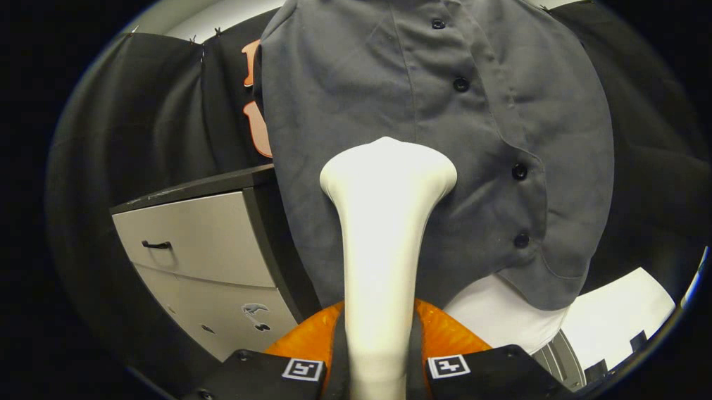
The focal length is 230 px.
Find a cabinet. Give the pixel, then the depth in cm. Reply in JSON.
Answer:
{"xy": [208, 260], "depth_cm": 28.3}

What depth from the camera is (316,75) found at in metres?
0.206

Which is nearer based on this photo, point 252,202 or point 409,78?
point 409,78

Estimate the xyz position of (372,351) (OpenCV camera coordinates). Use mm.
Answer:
(5, 78, 82)

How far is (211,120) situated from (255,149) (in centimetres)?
37.9

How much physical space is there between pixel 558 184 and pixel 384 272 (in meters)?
0.210

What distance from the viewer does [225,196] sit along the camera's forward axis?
0.236 metres

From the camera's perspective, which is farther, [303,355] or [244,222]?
[244,222]

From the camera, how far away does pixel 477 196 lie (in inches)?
7.60

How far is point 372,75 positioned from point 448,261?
0.736ft

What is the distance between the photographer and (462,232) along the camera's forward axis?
0.202m

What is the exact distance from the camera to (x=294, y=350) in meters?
0.074

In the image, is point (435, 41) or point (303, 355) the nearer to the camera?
point (303, 355)

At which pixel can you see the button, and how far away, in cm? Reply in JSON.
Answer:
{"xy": [461, 84], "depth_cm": 17.8}

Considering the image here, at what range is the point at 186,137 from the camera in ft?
3.124

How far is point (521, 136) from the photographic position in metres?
0.172

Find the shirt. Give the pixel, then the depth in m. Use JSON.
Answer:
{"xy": [427, 119], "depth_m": 0.195}

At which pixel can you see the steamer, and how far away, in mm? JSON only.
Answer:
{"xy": [381, 253], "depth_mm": 115}

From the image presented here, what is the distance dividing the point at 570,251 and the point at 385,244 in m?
0.224

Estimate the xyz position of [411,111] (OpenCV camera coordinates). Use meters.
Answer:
(0.050, -0.095, 0.196)

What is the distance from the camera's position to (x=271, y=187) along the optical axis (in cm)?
25.7
